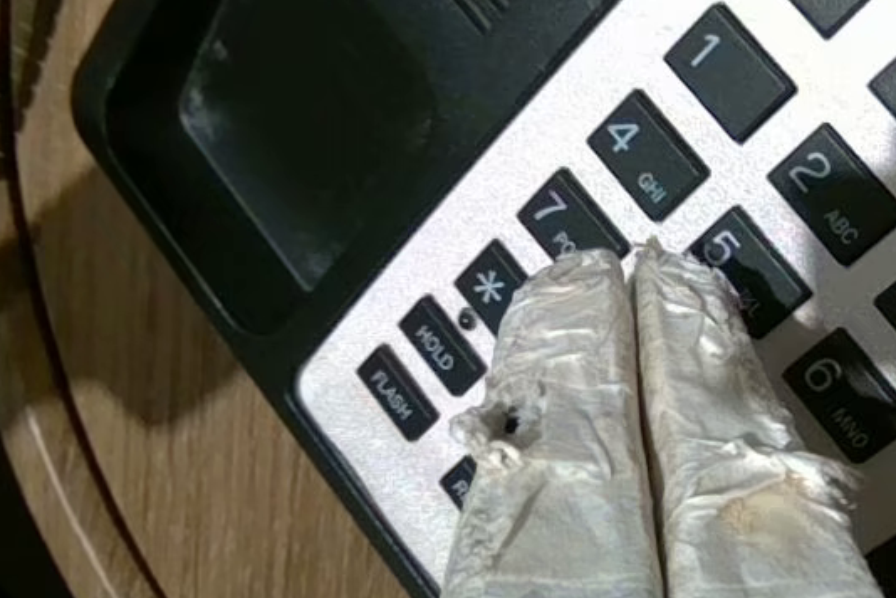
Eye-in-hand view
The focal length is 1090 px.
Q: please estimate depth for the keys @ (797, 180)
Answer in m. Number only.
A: 0.129
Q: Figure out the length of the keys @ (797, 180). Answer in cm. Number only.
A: 1.5
